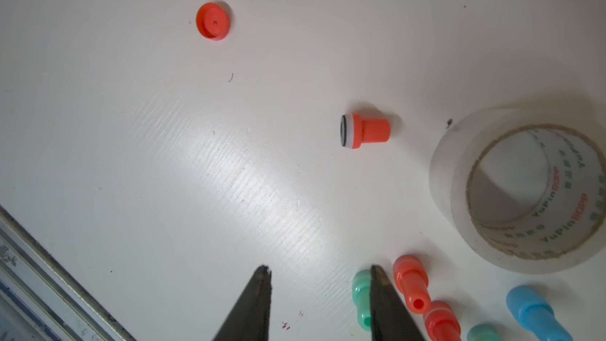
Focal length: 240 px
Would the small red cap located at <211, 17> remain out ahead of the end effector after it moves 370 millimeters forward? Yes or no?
No.
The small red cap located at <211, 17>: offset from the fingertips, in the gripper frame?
9.1 centimeters to the left, 8.6 centimeters up, 15.9 centimeters forward.
